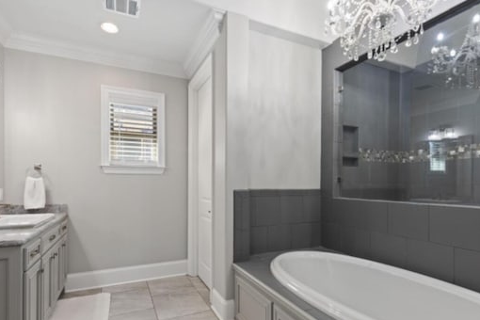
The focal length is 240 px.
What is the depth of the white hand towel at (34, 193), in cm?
233.4
